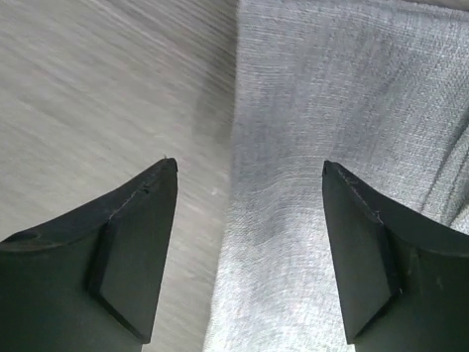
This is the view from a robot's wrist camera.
Does the extended centerline of the gripper come within 1.5 in of the cloth at x=442, y=104? (Y/N) Answer: N
How far to go forward till I'm level with the cloth at x=442, y=104? (in inches) Answer: 0.4 in
